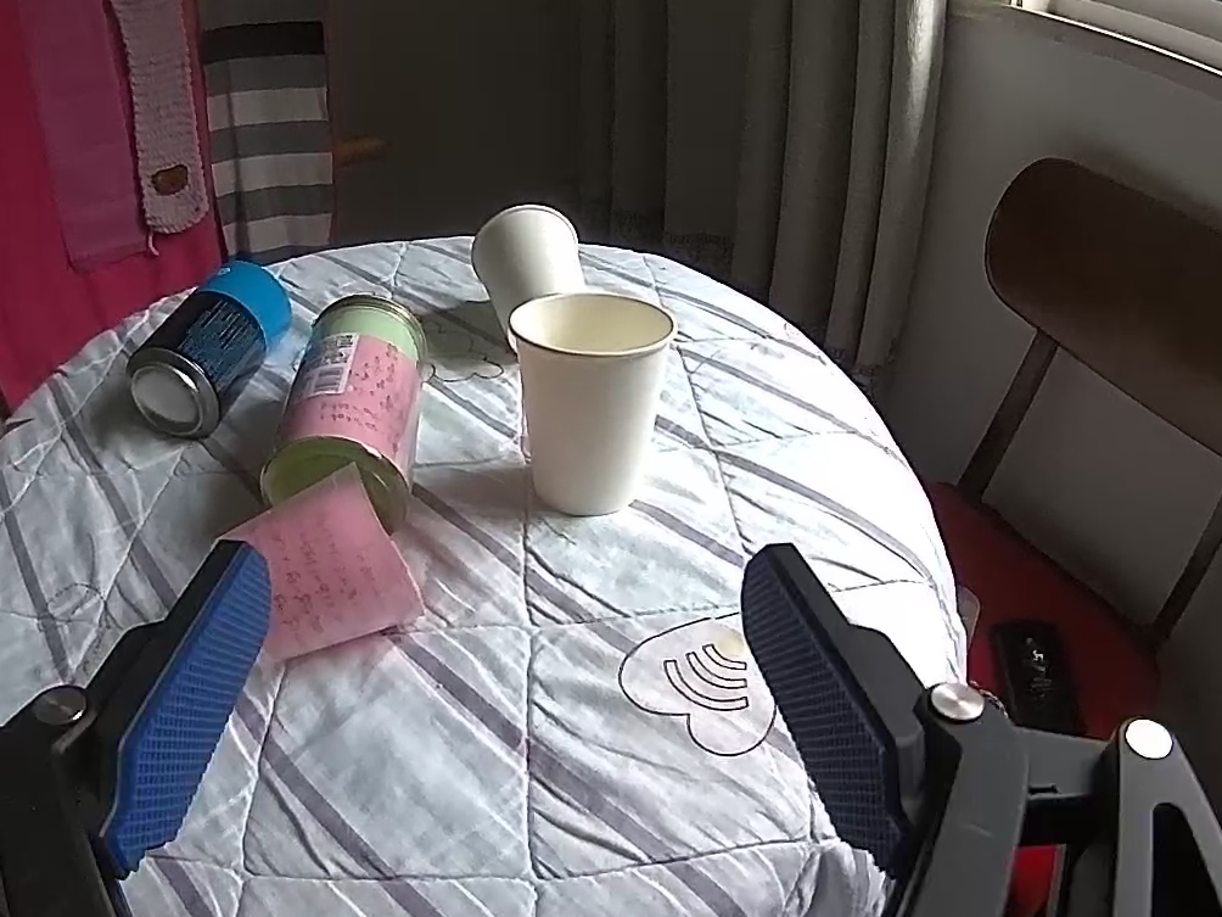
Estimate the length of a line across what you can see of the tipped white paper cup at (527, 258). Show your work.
Actual size ≈ 6.9 cm
Edge pixels: (484, 288), (573, 229)
Size in pixels = √((573 - 484)² + (288 - 229)²) = 107 px
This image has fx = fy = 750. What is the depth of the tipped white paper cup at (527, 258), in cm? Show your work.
Depth = focal length · actual size / size in pixels = 750 · 6.9 / 107 = 48.4 cm
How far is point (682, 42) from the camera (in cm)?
108.3
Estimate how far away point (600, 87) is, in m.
1.302
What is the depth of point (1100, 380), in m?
0.614
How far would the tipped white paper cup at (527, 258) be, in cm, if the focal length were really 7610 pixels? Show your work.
Depth = focal length · actual size / size in pixels = 7610 · 6.9 / 107 = 490.7 cm
